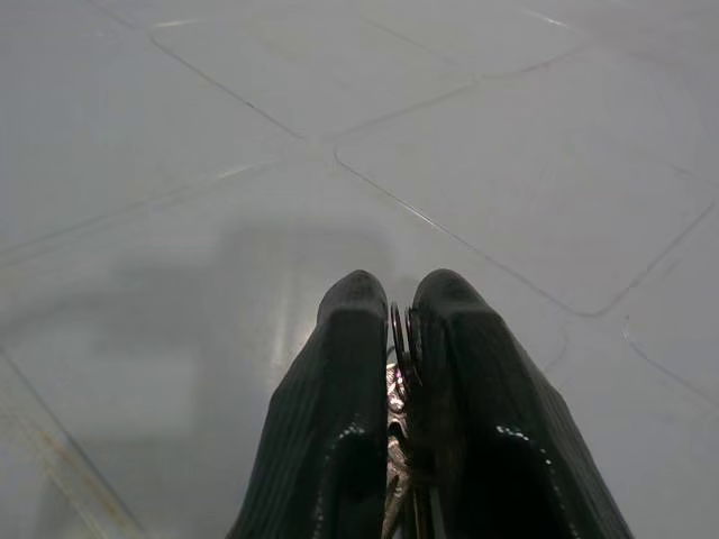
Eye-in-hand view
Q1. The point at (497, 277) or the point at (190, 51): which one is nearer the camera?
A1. The point at (497, 277)

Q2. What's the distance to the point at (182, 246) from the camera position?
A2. Roughly 0.124 m

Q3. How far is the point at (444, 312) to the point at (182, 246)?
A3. Roughly 0.080 m

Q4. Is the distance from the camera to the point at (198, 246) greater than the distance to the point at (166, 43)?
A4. No

